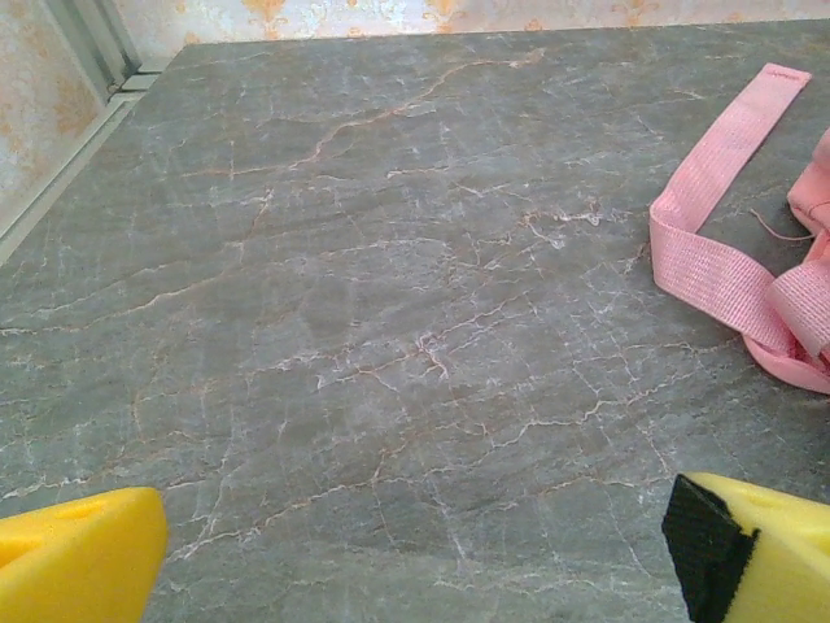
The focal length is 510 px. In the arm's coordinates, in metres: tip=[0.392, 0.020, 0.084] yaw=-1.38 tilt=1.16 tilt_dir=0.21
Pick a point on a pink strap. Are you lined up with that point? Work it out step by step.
Pink strap: at (726, 253)
Going straight down, the gripper lands at: (428, 594)
Gap right in the picture ~ 0.115 m
Gap up in the picture ~ 0.105 m
Picture right, in the arm's axes = (cos(yaw), sin(yaw)) = (cos(-1.38), sin(-1.38)) = (0.190, -0.982)
Picture up, in the arm's axes = (-sin(yaw), cos(yaw)) = (0.982, 0.190)
Move = gap right * picture right + gap up * picture up = 0.115 * (0.190, -0.982) + 0.105 * (0.982, 0.190) = (0.125, -0.093) m
Target = tip + move = (0.392, 0.020) + (0.125, -0.093) = (0.517, -0.073) m
Distance to move = sqrt(0.125**2 + (-0.093)**2) = 0.156 m
Lined up (within 0.02 m)? 0.156 >= 0.02, so no
